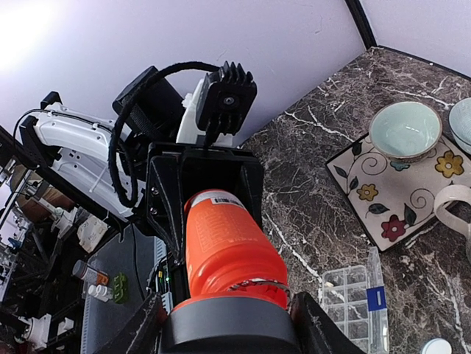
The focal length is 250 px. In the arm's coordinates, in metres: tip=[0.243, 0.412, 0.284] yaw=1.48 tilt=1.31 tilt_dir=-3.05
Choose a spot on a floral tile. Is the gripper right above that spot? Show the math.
Floral tile: at (390, 195)
Spot straight below the gripper: (229, 306)
Gap right in the image ≈ 0.121 m
Gap up in the image ≈ 0.191 m
Image right, in the arm's axes = (cos(yaw), sin(yaw)) = (cos(1.48), sin(1.48)) = (0.091, 0.996)
Image up, in the arm's axes = (-sin(yaw), cos(yaw)) = (-0.996, 0.091)
Move = gap right × image right + gap up × image up = 0.121 × (0.091, 0.996) + 0.191 × (-0.996, 0.091) = (-0.179, 0.138) m
New position = tip + move = (0.243, 0.412) + (-0.179, 0.138) = (0.064, 0.550) m
Length of the move = √((-0.179)² + 0.138²) = 0.226 m
Lined up (within 0.02 m)? 0.226 ≥ 0.02, so no
